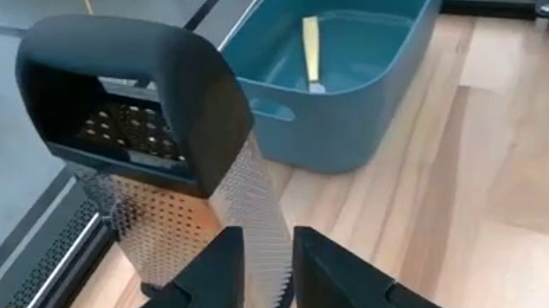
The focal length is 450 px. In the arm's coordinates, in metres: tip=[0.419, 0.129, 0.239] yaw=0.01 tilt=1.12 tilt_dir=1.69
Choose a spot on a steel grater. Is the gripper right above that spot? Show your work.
Steel grater: pixel (183, 196)
Going straight down, the gripper lands: below the image
Offset right in the image ≈ -0.048 m
Offset up in the image ≈ 0.083 m
Image right, in the arm's axes = (cos(yaw), sin(yaw)) = (cos(0.01), sin(0.01)) = (1.000, 0.010)
Image up, in the arm's axes = (-sin(yaw), cos(yaw)) = (-0.010, 1.000)
Move = offset right × image right + offset up × image up = -0.048 × (1.000, 0.010) + 0.083 × (-0.010, 1.000) = (-0.049, 0.083) m
New position = tip + move = (0.419, 0.129) + (-0.049, 0.083) = (0.370, 0.212) m
Length of the move = √((-0.049)² + 0.083²) = 0.096 m
Lined up (within 0.02 m)? 0.096 ≥ 0.02, so no
